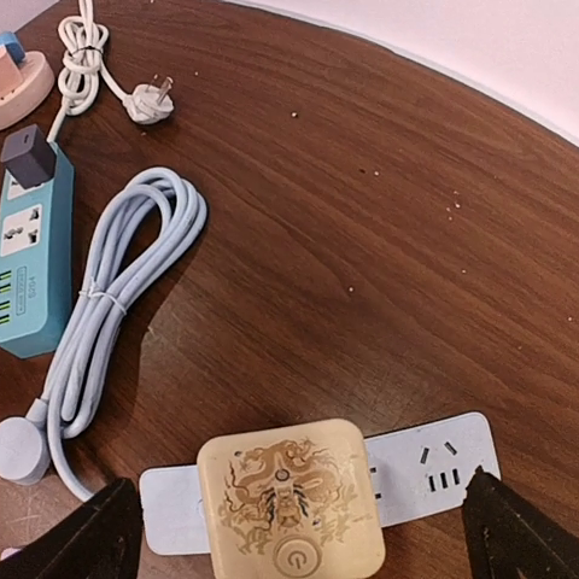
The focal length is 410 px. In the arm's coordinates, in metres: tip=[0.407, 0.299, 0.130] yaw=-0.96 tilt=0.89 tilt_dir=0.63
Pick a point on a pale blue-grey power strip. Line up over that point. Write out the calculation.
Pale blue-grey power strip: at (29, 292)
Where the gripper would land: (305, 500)
Gap right in the picture ≈ -0.165 m
Gap up in the picture ≈ 0.102 m
Picture right, in the arm's axes = (cos(yaw), sin(yaw)) = (cos(-0.96), sin(-0.96)) = (0.574, -0.819)
Picture up, in the arm's axes = (-sin(yaw), cos(yaw)) = (0.819, 0.574)
Move = gap right × picture right + gap up × picture up = -0.165 × (0.574, -0.819) + 0.102 × (0.819, 0.574) = (-0.011, 0.194) m
New position = tip + move = (0.407, 0.299) + (-0.011, 0.194) = (0.396, 0.493) m
Length of the move = √((-0.011)² + 0.194²) = 0.194 m
Lined up before moving (within 0.02 m)? 0.194 ≥ 0.02, so no
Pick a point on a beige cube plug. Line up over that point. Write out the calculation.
Beige cube plug: at (288, 501)
Where the gripper would land: (305, 500)
Gap right in the picture ≈ -0.006 m
Gap up in the picture ≈ 0.000 m
Picture right, in the arm's axes = (cos(yaw), sin(yaw)) = (cos(-0.96), sin(-0.96)) = (0.574, -0.819)
Picture up, in the arm's axes = (-sin(yaw), cos(yaw)) = (0.819, 0.574)
Move = gap right × picture right + gap up × picture up = -0.006 × (0.574, -0.819) + 0.000 × (0.819, 0.574) = (-0.003, 0.005) m
New position = tip + move = (0.407, 0.299) + (-0.003, 0.005) = (0.404, 0.304) m
Length of the move = √((-0.003)² + 0.005²) = 0.006 m
Lined up before moving (within 0.02 m)? 0.006 < 0.02, so yes
